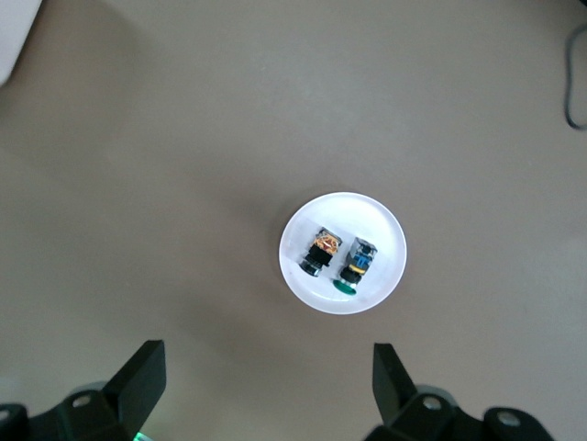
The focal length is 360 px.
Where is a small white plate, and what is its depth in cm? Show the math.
Pixel: (351, 215)
Endpoints: (299, 297), (387, 208)
Size in the image = √((387 - 299)² + (297 - 208)²) = 125 px
True size ≈ 18.8 cm
Depth = focal length · true size / size in the image = 360 · 18.8 / 125 = 54.1 cm
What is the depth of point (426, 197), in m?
0.518
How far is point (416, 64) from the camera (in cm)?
48.3
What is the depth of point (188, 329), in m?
0.573
